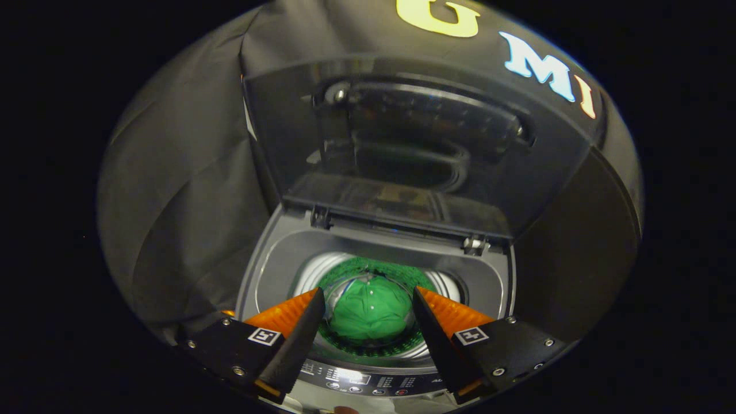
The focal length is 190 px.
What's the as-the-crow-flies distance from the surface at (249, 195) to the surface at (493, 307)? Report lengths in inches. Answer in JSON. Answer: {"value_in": 29}
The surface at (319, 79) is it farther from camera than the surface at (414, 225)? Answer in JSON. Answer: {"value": false}
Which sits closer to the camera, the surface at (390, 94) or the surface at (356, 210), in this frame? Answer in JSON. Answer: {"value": "surface at (390, 94)"}
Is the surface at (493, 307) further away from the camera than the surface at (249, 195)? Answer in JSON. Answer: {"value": false}
